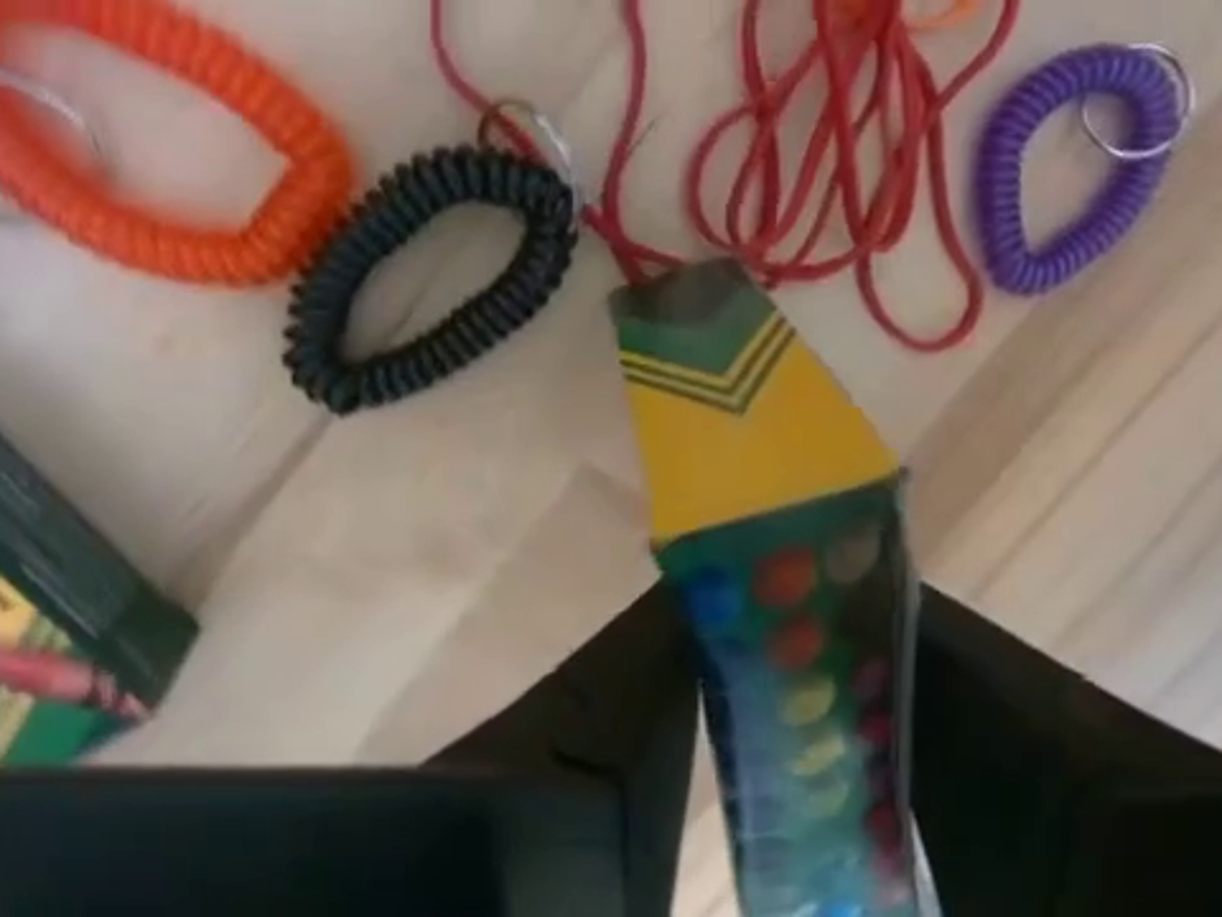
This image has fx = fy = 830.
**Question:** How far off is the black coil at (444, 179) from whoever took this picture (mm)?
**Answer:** The depth is 141 millimetres.

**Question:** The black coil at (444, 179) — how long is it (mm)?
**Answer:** 59 millimetres.

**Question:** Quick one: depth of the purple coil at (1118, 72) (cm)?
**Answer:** Estimated at 17.9 centimetres.

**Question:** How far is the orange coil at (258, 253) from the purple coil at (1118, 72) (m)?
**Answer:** Best guess: 0.177 metres.

